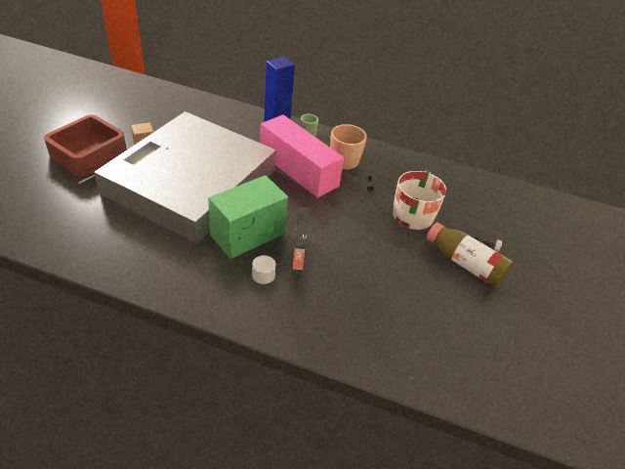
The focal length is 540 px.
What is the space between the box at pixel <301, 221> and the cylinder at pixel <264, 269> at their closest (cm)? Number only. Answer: 2.4
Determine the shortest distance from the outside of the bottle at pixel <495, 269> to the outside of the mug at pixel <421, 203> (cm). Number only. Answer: 1.7
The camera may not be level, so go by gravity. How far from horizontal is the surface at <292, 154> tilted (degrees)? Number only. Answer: 89
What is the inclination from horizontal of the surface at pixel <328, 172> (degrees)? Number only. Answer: 90
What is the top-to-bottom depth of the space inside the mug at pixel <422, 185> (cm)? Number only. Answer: 5.7
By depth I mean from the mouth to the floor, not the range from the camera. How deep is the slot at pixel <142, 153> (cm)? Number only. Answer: 0.9
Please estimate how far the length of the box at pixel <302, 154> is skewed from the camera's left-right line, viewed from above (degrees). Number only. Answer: 47
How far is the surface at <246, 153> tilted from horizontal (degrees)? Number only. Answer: 0
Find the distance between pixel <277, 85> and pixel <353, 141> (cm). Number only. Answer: 16.3
